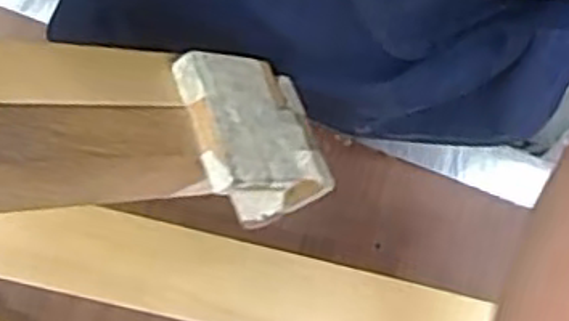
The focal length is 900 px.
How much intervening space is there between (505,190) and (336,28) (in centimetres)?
27.8

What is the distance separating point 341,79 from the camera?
0.443 m

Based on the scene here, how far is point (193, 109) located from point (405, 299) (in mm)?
202

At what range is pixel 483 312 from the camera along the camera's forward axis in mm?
502

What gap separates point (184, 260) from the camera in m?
0.502

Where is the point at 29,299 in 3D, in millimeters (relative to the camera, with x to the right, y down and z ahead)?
(-156, 85, 547)

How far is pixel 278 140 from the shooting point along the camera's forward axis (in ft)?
1.287

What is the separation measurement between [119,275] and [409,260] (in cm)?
17.8

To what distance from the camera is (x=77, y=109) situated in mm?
325

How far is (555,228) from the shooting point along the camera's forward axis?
328mm

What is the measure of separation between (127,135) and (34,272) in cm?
15.9

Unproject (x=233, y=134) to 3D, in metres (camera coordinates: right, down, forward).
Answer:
(-0.021, -0.011, 0.370)

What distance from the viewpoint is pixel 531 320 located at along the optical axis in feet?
1.086

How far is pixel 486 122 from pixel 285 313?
0.153 metres

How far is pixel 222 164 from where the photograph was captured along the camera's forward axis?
1.183 ft

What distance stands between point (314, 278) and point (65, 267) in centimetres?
14.0

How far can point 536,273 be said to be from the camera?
0.332 metres

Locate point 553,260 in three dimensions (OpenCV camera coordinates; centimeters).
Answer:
(9.3, 3.5, 32.4)
